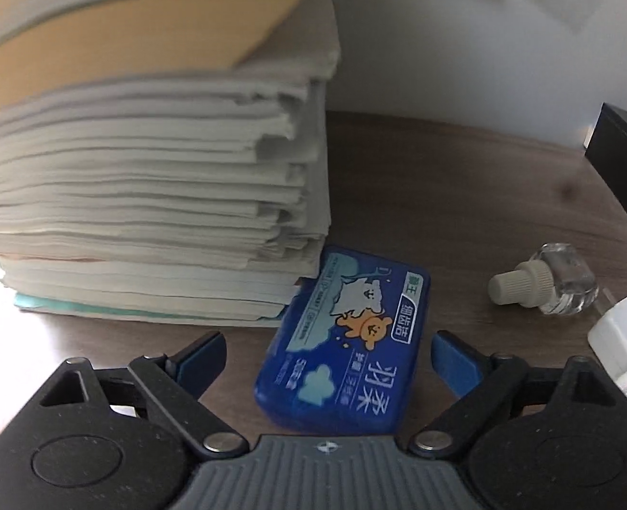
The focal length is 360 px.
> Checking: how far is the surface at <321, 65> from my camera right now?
0.093 m
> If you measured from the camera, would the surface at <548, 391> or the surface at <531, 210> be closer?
the surface at <548, 391>
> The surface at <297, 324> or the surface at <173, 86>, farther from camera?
the surface at <297, 324>
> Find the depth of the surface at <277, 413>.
0.127 m
